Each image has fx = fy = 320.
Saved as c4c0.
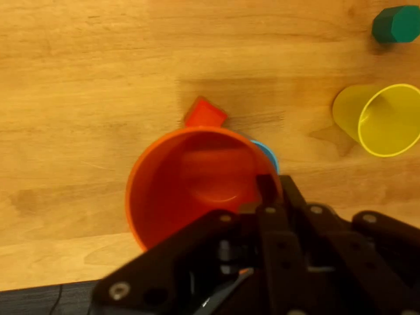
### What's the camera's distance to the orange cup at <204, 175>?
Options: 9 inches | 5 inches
9 inches

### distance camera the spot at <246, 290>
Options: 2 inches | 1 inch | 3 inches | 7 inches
3 inches

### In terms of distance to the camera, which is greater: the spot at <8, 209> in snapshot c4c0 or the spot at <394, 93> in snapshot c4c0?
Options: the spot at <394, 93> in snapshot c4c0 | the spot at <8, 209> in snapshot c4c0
the spot at <8, 209> in snapshot c4c0

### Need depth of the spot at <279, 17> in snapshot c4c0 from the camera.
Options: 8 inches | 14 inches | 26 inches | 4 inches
14 inches

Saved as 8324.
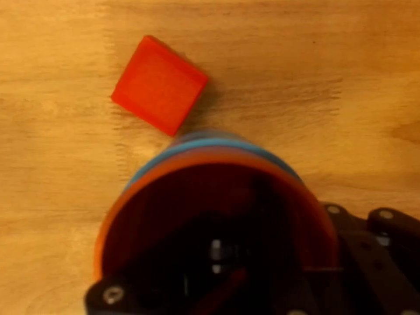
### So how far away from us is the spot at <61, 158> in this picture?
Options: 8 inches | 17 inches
8 inches

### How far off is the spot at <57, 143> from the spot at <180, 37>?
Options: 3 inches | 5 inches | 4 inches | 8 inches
4 inches

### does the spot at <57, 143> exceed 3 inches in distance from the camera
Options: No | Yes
Yes

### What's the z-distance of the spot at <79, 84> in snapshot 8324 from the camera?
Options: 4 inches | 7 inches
7 inches

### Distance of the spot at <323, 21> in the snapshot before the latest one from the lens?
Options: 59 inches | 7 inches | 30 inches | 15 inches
15 inches

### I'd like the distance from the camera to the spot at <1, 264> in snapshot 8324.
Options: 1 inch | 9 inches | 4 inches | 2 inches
9 inches

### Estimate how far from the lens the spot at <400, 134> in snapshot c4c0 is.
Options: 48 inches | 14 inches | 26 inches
14 inches

